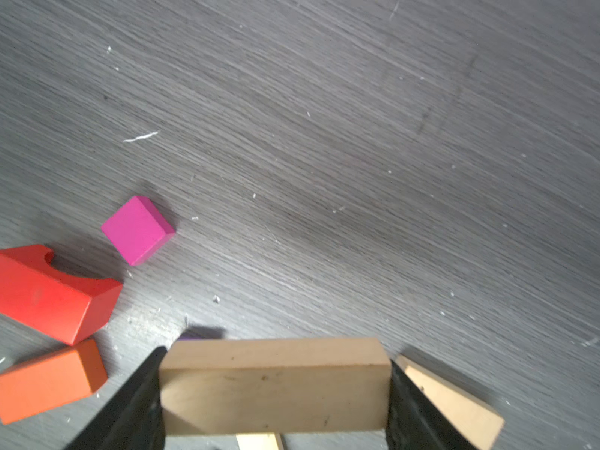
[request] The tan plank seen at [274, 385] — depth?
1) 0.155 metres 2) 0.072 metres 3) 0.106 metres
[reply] 2
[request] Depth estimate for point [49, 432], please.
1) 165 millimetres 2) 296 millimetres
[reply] 1
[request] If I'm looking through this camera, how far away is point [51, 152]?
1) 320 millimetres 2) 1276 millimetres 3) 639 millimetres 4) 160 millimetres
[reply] 4
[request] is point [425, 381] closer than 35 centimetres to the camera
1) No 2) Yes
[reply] 2
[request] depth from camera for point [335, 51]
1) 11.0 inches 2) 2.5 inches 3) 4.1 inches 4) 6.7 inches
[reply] 4
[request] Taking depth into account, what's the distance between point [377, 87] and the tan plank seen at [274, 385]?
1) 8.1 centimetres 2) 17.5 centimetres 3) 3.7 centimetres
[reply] 2
